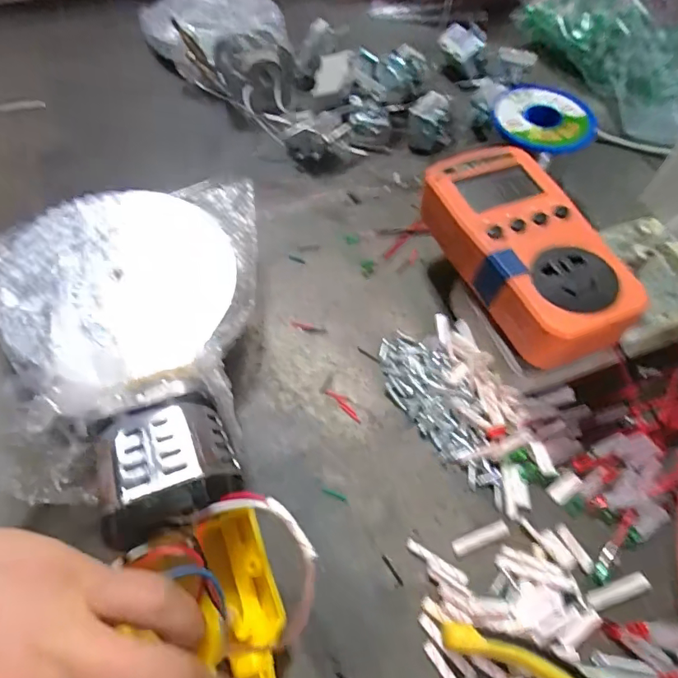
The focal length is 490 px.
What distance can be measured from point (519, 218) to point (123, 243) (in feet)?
0.70

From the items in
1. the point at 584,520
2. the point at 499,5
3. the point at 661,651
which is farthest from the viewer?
the point at 499,5

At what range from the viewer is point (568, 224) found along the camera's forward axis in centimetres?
25.7

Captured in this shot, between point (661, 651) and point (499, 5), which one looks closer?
point (661, 651)

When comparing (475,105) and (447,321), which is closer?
(447,321)

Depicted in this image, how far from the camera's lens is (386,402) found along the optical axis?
27.2cm

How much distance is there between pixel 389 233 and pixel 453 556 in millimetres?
207

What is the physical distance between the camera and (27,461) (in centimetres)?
22.1

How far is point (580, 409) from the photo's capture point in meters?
0.27

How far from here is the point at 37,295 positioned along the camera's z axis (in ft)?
0.80

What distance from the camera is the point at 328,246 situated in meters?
0.33

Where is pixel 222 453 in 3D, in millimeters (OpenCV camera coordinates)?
(-50, 50, 213)

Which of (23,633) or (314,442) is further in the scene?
(314,442)

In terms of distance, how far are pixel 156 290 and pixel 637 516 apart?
0.870ft

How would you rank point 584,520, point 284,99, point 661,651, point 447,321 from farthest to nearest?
point 284,99 → point 447,321 → point 584,520 → point 661,651

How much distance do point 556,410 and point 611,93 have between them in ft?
1.06

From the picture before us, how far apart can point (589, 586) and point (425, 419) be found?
10.5 cm

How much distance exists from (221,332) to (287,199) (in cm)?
14.4

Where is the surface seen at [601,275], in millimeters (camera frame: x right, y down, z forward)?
(126, -31, 237)

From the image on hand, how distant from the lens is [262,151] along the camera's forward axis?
0.39 metres

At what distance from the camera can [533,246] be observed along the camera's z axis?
24.8cm

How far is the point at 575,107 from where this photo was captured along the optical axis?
0.32 m

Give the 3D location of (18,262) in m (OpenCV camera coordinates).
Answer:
(-0.166, -0.039, 0.255)
